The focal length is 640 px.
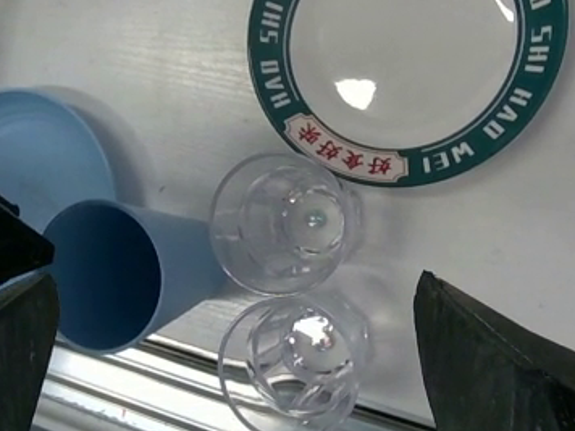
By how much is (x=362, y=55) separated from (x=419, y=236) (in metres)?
0.127

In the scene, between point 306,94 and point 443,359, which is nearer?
point 443,359

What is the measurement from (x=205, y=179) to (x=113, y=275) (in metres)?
0.103

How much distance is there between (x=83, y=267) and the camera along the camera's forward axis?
0.390 m

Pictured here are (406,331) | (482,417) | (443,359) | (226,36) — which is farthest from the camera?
(226,36)

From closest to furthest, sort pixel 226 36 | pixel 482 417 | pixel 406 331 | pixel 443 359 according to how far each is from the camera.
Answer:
1. pixel 482 417
2. pixel 443 359
3. pixel 406 331
4. pixel 226 36

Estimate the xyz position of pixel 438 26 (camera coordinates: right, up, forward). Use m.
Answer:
(0.098, 0.123, 0.416)

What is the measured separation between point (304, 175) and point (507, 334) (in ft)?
1.128

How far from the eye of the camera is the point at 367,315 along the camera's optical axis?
43.7 cm

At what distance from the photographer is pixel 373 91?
1.404ft

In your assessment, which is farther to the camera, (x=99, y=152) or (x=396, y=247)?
(x=99, y=152)

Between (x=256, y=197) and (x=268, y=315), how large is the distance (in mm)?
85

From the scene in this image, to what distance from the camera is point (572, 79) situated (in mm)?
398

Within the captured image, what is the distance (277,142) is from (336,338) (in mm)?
143

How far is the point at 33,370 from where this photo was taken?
13.3 centimetres

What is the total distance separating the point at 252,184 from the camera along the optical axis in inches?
17.98

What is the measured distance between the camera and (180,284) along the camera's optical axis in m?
0.362

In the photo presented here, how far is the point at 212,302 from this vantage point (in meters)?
0.469

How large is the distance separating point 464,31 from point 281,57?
0.121 m

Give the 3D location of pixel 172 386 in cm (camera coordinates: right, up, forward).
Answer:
(-8.8, -13.0, 47.8)

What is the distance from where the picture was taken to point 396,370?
1.413 feet

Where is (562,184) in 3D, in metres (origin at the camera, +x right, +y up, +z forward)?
(0.170, 0.019, 0.401)
